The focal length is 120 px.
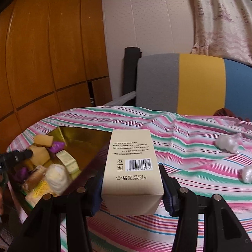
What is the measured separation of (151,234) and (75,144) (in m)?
0.35

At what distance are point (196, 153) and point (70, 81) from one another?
1.11 meters

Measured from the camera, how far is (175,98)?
85.4cm

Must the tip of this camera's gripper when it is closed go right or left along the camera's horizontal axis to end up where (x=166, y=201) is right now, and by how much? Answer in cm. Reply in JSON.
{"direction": "right", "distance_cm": 2.2}

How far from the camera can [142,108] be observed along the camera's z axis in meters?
0.52

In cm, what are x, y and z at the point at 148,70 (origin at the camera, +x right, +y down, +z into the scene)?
(18.6, -48.3, 93.3)

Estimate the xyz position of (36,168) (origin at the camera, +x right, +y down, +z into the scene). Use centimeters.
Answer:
(-24.6, 10.7, 23.9)

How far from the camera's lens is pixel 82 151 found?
13.36 inches

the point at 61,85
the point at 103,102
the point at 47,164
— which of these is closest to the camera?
the point at 47,164

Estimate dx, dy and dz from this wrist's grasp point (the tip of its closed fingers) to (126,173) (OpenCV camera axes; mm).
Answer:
(-7, -7, -31)

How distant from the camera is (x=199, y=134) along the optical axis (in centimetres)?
32.9

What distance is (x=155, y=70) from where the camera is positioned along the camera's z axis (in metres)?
0.90

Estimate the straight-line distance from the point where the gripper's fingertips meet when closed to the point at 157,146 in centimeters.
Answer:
19.5

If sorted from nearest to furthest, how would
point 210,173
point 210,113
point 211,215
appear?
point 211,215, point 210,173, point 210,113

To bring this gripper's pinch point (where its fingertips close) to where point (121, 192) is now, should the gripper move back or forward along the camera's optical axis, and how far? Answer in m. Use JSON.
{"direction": "back", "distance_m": 0.046}

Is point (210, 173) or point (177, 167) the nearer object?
point (210, 173)

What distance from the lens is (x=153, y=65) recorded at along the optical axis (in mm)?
902

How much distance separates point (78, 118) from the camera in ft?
1.96

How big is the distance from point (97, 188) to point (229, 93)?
0.98 meters

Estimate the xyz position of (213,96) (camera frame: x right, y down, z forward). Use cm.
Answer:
(63.7, -23.5, 67.6)

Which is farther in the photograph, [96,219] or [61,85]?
[61,85]

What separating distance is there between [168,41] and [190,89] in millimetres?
589

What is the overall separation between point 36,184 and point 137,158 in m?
0.26

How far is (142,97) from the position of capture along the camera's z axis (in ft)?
3.34

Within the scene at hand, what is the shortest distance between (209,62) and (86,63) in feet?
3.74

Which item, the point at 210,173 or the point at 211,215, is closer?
the point at 211,215

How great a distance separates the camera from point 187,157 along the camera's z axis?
0.850 feet
